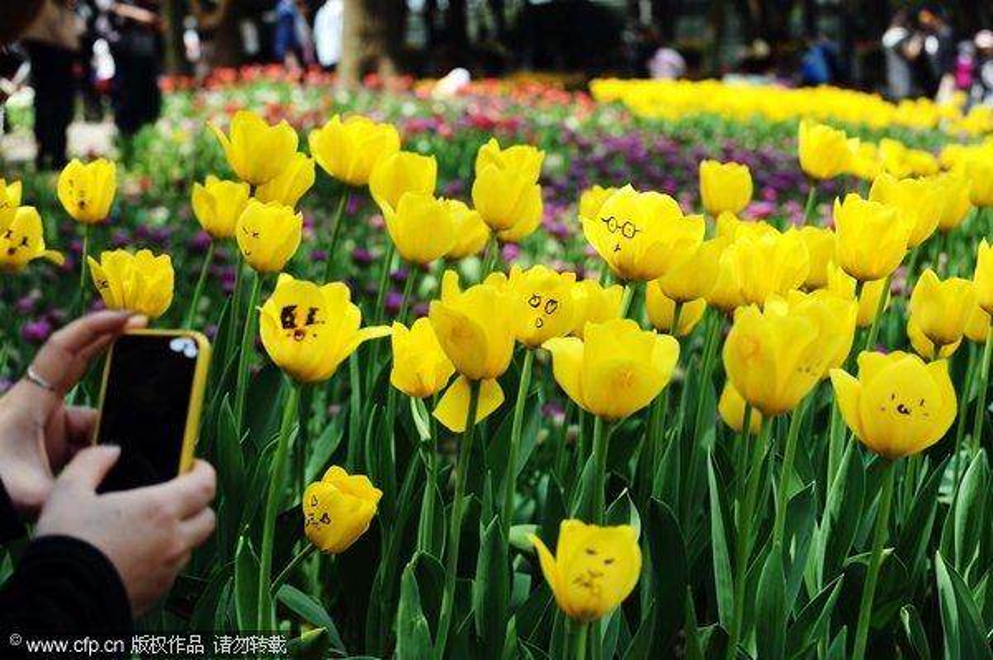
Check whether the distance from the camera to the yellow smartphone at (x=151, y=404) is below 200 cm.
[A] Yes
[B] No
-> A
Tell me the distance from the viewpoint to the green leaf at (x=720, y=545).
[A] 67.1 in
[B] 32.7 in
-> A
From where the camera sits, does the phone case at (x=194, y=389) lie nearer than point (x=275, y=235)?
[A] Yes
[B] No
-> A
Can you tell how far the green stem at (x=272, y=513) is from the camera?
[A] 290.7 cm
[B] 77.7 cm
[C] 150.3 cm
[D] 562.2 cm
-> C
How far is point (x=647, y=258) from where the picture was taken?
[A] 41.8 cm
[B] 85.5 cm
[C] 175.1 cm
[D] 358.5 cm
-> C
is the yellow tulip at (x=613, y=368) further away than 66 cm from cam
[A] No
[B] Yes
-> B
